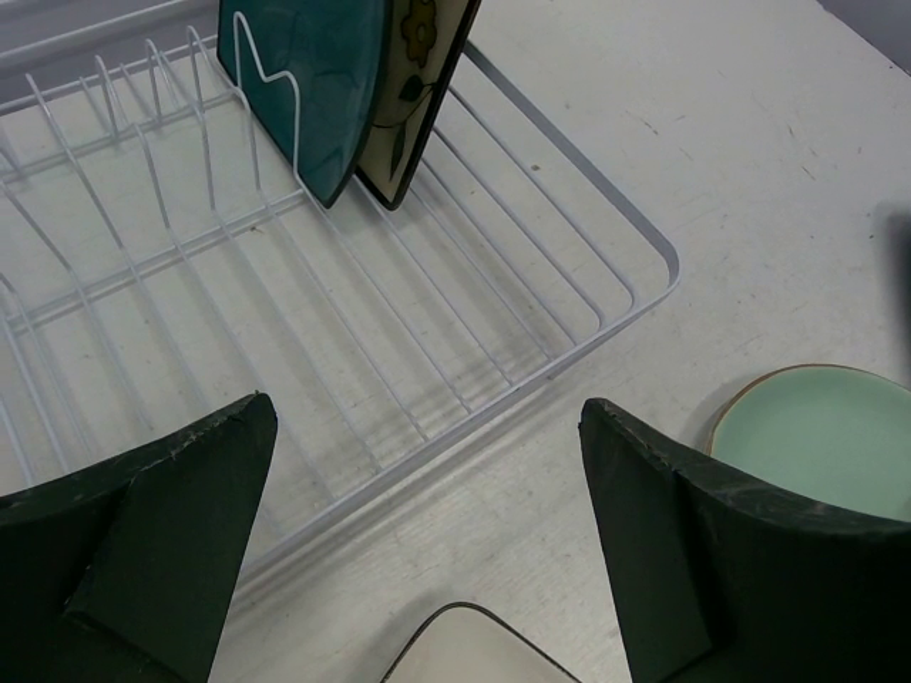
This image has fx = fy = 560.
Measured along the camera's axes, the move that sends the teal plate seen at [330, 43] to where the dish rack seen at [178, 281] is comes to 4.2 inches left, 4.7 inches down and 2.1 inches forward.
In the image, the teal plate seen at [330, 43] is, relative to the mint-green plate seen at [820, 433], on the left.
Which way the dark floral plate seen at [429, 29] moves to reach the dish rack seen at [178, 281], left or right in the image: left.
